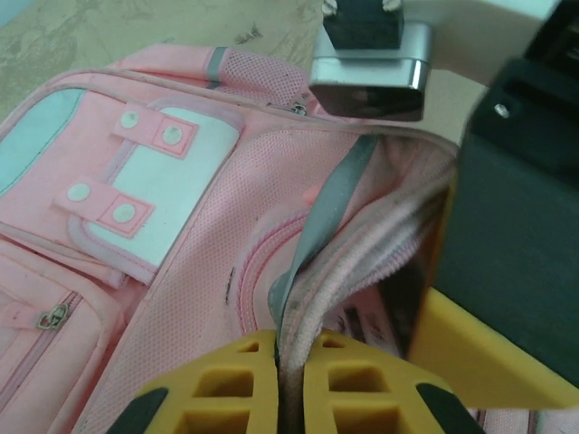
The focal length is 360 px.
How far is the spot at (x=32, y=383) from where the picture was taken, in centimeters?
17.3 centimeters
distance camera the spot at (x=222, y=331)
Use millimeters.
165 millimeters
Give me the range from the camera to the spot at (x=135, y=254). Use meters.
0.192 meters
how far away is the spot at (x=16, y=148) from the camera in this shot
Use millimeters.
242 millimeters
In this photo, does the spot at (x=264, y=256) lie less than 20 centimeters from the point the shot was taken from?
yes
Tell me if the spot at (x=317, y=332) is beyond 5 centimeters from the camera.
yes
